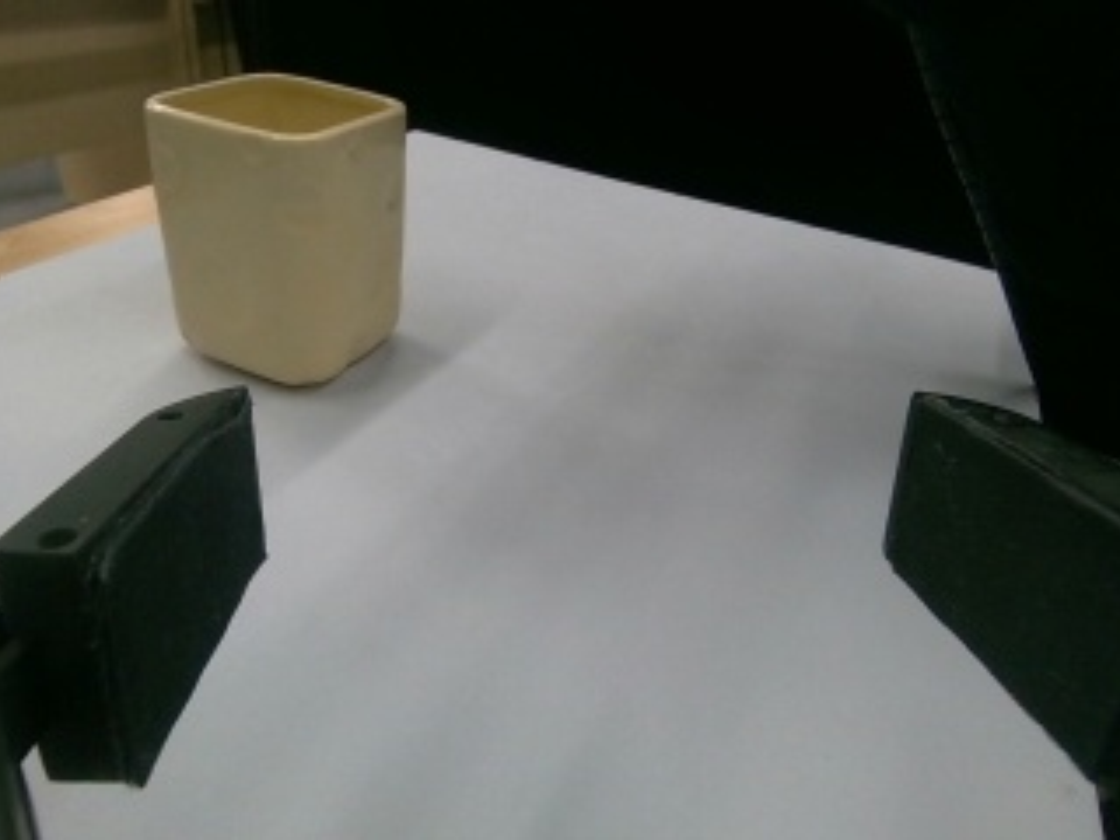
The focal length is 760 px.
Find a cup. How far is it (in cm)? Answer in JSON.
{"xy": [271, 145], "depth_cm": 26.9}
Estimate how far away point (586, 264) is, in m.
0.470
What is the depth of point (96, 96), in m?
1.845
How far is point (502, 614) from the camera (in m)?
0.246
